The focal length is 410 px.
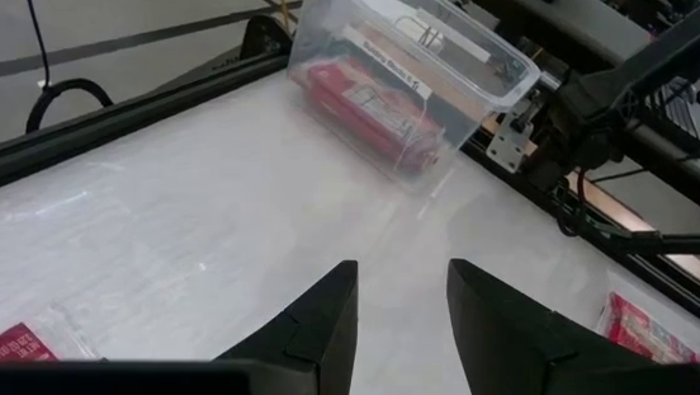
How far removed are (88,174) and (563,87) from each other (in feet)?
1.726

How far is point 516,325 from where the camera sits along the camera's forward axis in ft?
0.221

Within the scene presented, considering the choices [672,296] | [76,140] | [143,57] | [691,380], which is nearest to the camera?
[691,380]

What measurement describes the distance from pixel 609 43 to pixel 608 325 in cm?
58.5

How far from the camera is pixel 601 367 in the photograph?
5.4cm

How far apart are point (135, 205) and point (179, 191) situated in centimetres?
3.7

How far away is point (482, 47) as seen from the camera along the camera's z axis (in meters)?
0.477

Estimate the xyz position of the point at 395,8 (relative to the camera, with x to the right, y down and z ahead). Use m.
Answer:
(0.057, -0.237, 0.520)

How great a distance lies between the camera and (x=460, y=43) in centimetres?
48.7

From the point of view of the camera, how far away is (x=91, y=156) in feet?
1.106

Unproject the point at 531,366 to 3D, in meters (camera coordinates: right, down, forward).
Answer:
(0.028, 0.026, 0.061)

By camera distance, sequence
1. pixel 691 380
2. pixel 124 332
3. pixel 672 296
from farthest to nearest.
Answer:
pixel 672 296
pixel 124 332
pixel 691 380

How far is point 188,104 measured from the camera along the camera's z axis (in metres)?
0.416

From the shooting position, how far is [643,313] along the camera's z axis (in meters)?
0.457

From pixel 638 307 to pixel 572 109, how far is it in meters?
0.248

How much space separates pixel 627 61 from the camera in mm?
482

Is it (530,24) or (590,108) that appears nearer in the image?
(590,108)

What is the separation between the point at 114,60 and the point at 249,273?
1.715 meters

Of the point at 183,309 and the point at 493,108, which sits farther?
the point at 493,108

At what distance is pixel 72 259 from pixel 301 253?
16.2 cm

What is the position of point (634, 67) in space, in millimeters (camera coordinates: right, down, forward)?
(335, -152, 472)

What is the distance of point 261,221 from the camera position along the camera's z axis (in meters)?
0.360

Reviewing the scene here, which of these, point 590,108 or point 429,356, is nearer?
point 429,356
